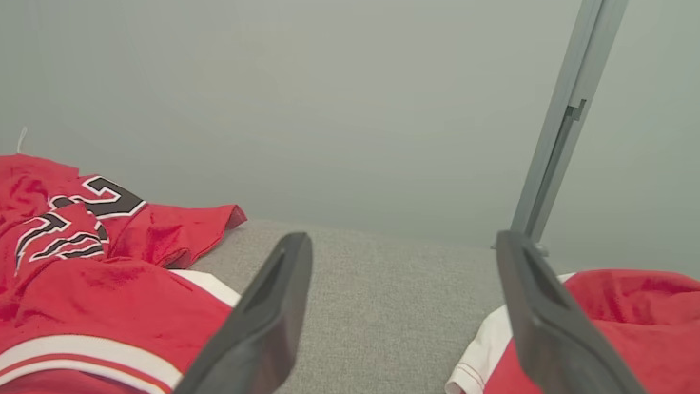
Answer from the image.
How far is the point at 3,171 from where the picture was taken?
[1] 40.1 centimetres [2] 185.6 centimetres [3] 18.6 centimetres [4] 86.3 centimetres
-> 1
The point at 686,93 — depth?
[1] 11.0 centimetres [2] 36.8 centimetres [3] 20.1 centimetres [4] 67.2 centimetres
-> 4
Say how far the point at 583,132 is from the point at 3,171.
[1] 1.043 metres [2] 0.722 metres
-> 2
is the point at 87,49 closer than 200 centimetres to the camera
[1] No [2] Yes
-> 2
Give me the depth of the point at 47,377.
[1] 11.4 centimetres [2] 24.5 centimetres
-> 2
